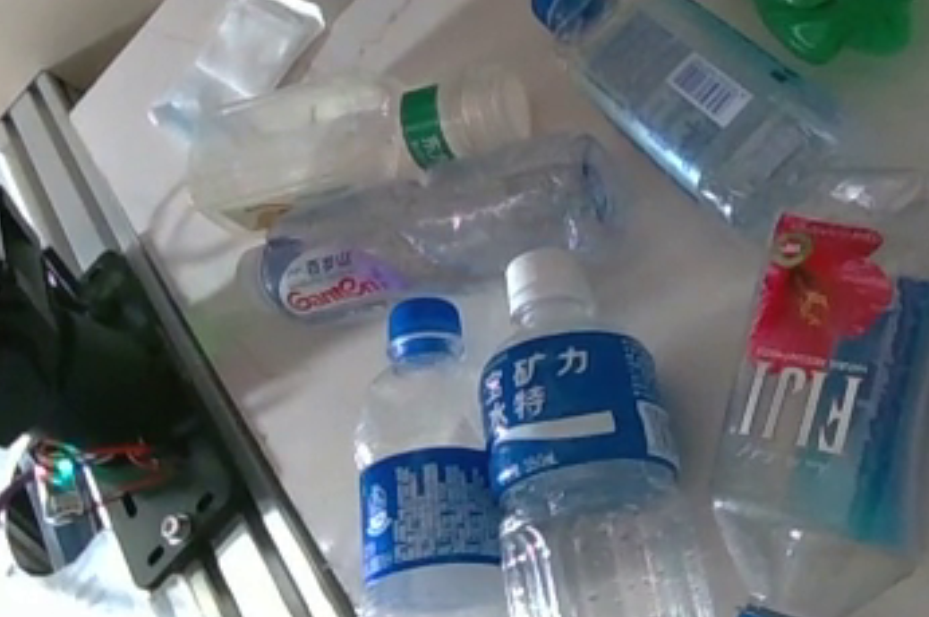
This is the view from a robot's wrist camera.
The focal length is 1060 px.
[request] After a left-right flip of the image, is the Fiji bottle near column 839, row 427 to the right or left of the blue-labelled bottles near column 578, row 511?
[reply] Left.
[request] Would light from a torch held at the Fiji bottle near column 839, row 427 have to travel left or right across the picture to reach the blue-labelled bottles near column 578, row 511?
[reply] Left.
